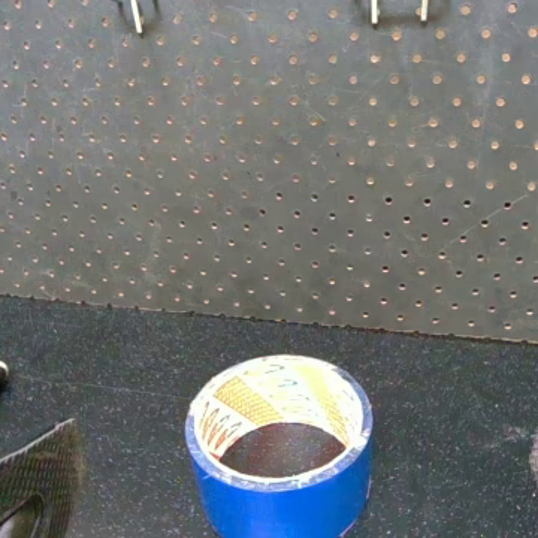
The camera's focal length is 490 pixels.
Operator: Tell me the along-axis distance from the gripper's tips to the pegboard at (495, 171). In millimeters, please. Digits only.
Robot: 238
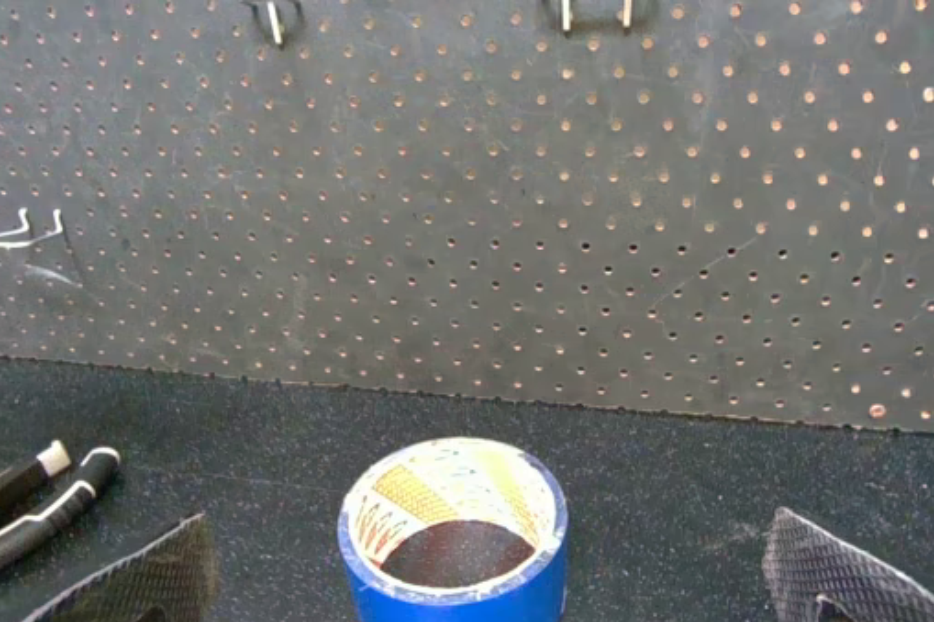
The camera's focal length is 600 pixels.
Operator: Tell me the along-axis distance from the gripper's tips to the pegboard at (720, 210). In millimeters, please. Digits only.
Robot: 238
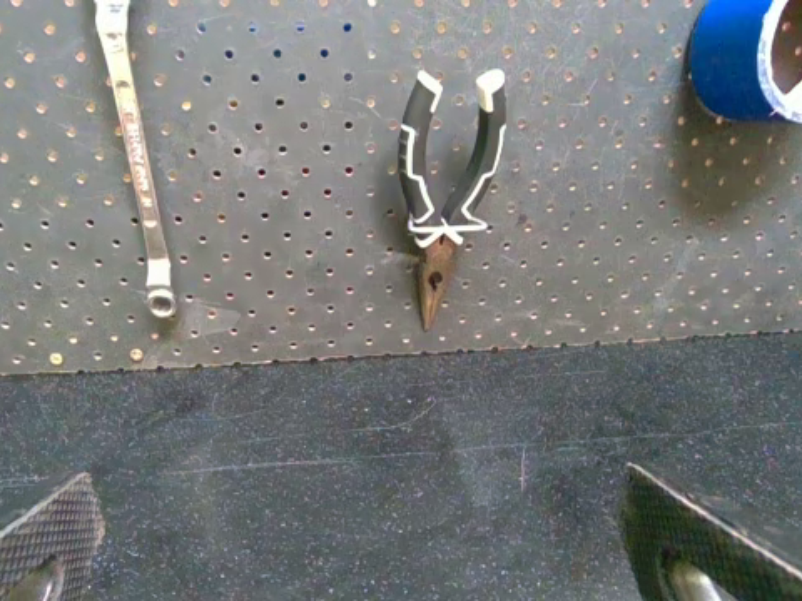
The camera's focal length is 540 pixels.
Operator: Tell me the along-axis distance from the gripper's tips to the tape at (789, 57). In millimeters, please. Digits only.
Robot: 289
